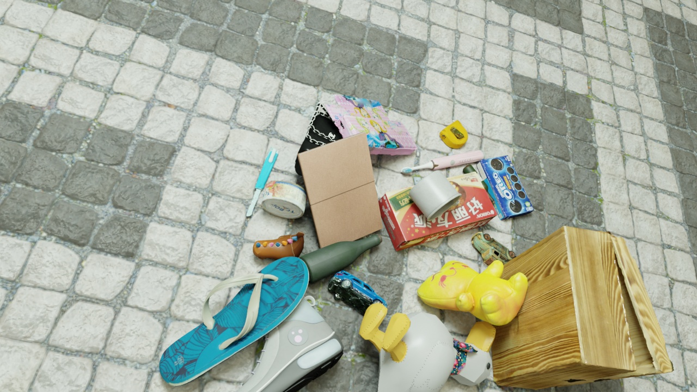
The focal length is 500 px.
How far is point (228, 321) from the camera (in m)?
0.802
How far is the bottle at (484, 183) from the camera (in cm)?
115.2
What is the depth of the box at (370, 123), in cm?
107.6
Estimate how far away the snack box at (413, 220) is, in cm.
106.9
